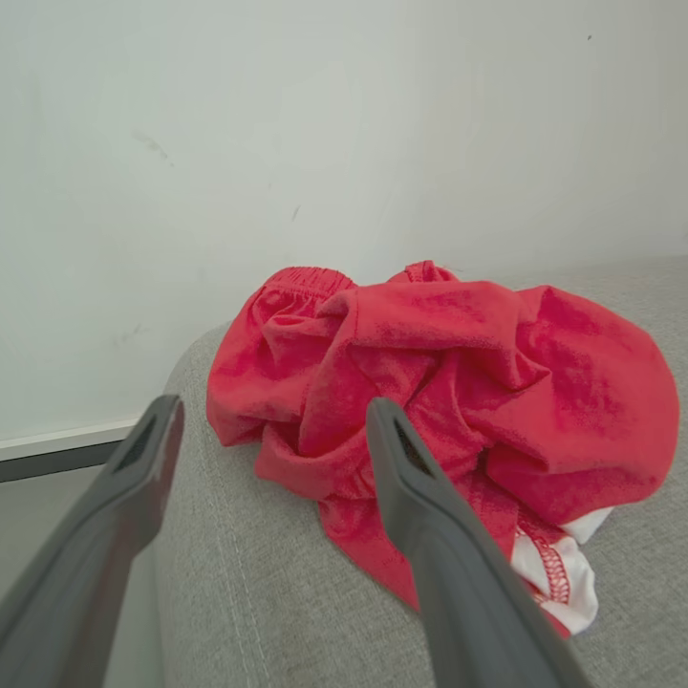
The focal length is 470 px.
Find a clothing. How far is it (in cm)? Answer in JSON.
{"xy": [526, 378], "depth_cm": 17.4}
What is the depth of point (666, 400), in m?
0.161
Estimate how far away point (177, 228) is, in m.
0.539
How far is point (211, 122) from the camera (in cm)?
48.7
